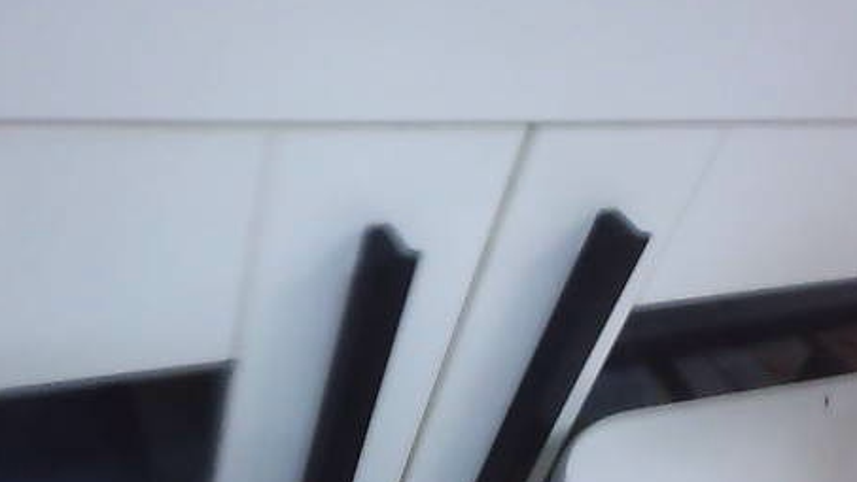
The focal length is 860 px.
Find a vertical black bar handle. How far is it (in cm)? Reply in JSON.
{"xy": [386, 263], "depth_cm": 21.6}
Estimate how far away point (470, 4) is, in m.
0.203
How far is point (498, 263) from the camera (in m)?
0.265
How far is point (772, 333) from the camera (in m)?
0.361
